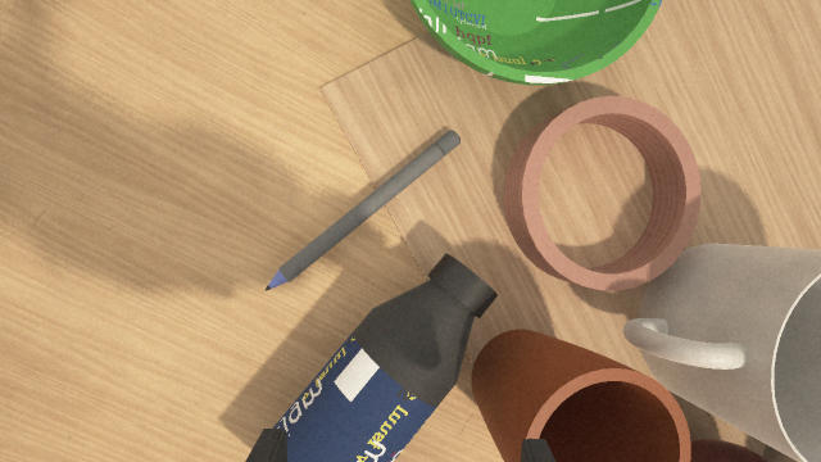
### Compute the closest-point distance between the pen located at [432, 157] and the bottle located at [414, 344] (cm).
3 cm

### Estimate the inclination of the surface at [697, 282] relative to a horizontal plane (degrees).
89 deg

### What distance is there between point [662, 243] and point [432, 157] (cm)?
12 cm

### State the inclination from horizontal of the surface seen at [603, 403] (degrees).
85 deg

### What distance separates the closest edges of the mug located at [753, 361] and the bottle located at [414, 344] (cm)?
6 cm

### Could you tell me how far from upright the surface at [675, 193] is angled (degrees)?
0 deg

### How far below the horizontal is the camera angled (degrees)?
81 deg

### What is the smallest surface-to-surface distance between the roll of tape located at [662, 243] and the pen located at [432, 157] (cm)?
3 cm

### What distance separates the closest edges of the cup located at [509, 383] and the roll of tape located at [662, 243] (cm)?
3 cm

